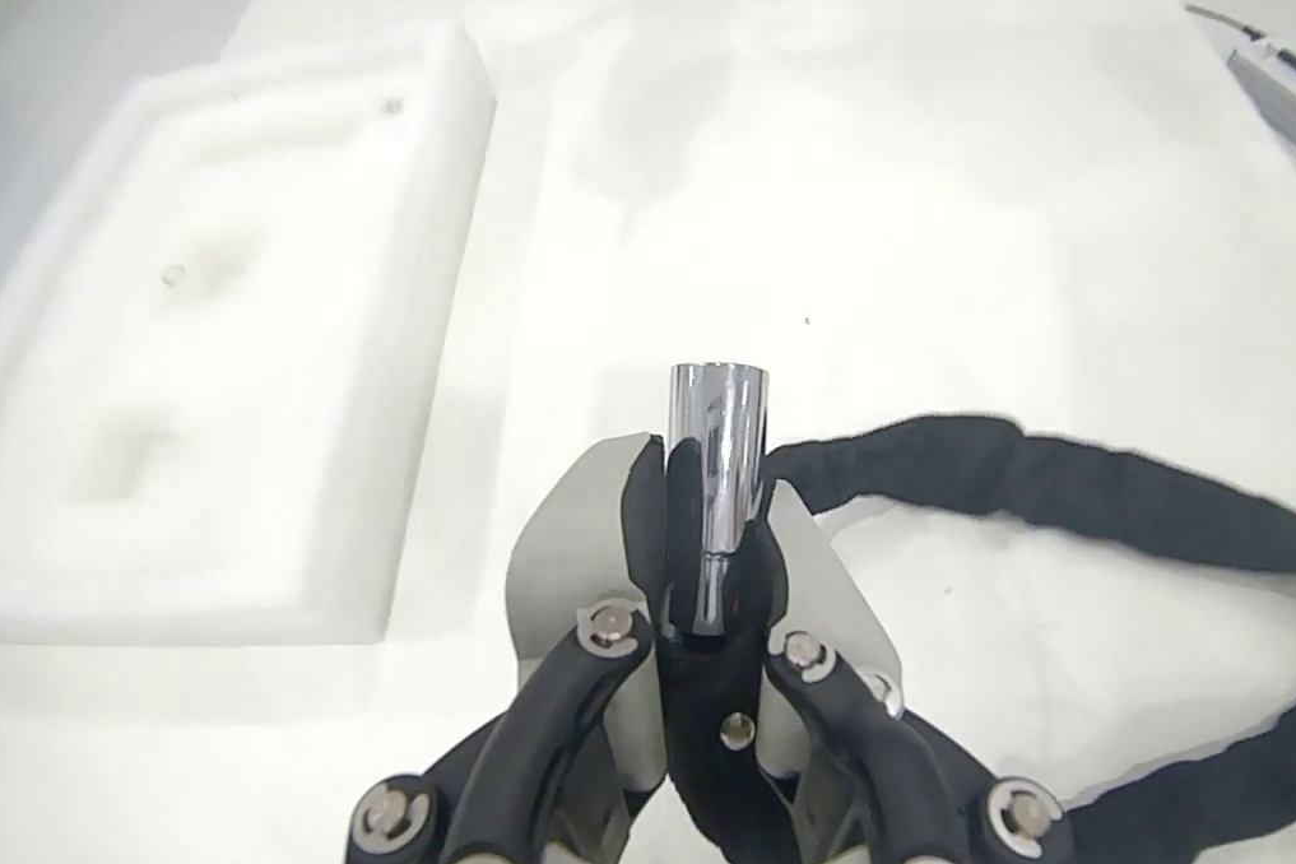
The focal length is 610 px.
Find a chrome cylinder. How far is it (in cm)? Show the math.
Location: (719, 402)
Edge pixels: (708, 635), (719, 363)
Span in the image = sqrt((719 - 708)**2 + (635 - 363)**2) = 272 px
True span ~ 5.0 cm
Depth = focal length * true span / span in the image = 610 * 5.0 / 272 = 11.2 cm
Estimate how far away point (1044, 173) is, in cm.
27.0
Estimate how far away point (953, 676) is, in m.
0.190
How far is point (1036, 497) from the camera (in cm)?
20.3
